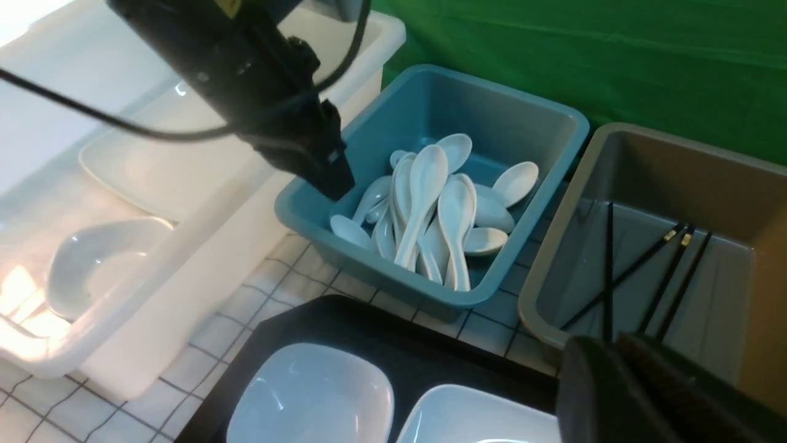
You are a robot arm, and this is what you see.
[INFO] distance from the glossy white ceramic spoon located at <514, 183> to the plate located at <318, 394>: 32.2 cm
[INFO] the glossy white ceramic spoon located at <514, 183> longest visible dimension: 5.4 cm
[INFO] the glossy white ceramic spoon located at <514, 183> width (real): 3.8 cm
